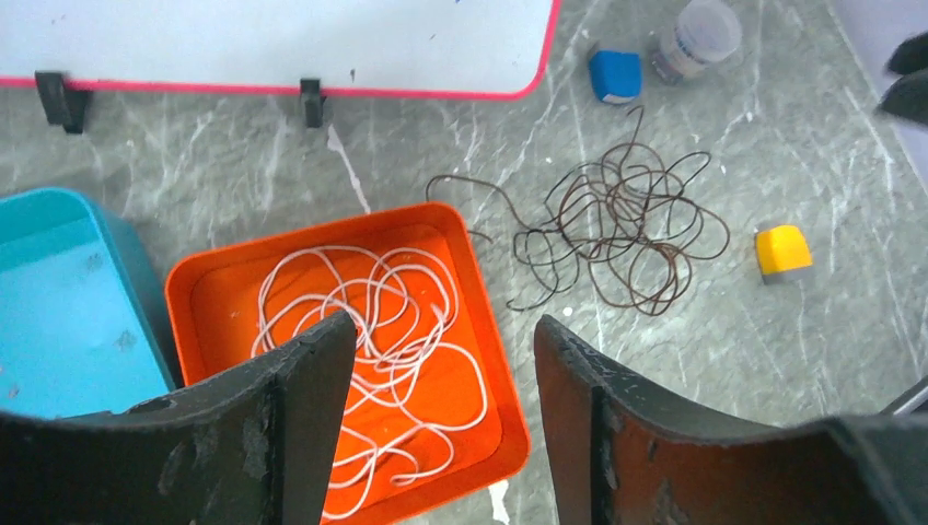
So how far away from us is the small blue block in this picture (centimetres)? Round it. I'd say 42 cm.
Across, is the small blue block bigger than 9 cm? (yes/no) No.
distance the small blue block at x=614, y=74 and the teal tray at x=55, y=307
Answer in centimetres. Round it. Straight line: 46 cm.
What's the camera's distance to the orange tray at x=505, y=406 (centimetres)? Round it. It's roughly 33 cm from the lens.
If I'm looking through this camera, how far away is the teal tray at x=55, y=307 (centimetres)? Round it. Estimated at 29 cm.
